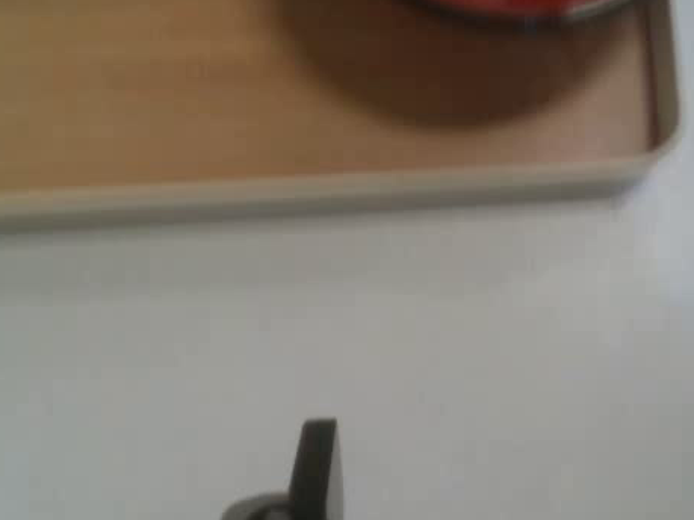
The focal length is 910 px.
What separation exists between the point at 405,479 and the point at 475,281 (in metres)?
0.08

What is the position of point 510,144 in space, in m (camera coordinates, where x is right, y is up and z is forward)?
(0.065, 0.046, 0.363)

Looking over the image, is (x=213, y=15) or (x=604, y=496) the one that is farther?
(x=213, y=15)

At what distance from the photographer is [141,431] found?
34.7 centimetres

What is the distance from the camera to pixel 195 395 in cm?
34.9

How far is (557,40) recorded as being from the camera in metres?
0.37

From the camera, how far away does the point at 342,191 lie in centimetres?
35.9

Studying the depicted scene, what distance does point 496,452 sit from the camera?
1.114 feet

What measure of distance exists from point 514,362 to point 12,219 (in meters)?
0.20

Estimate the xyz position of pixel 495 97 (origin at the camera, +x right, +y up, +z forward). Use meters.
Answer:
(0.059, 0.065, 0.367)

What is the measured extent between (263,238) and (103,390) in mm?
84

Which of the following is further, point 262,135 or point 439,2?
point 262,135

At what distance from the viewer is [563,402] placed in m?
0.34

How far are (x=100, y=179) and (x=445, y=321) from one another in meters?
0.15

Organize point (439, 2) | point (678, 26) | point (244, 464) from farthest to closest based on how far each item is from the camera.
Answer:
point (678, 26) → point (244, 464) → point (439, 2)

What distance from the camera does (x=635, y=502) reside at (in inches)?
13.15

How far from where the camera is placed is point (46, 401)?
1.152ft

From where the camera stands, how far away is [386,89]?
370mm

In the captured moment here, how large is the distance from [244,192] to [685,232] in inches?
6.79

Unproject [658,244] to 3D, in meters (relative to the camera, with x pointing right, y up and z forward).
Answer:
(0.121, 0.006, 0.354)

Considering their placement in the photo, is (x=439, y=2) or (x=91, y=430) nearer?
(x=439, y=2)

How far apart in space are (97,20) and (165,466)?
0.598 feet

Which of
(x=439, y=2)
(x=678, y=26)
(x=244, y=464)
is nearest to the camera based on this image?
(x=439, y=2)
